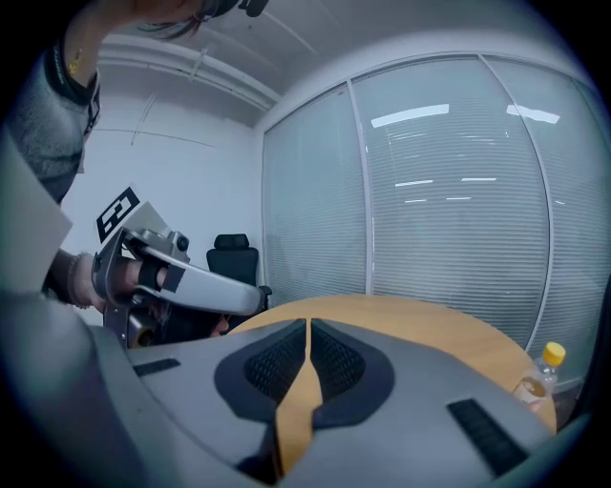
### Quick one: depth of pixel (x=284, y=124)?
119.4 centimetres

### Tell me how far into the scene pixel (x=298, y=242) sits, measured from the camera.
116.5 centimetres

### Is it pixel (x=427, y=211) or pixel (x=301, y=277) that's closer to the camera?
pixel (x=427, y=211)

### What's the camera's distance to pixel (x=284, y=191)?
122.8 centimetres

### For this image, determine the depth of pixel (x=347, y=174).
86.1 centimetres

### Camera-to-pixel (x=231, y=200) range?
142.6 centimetres

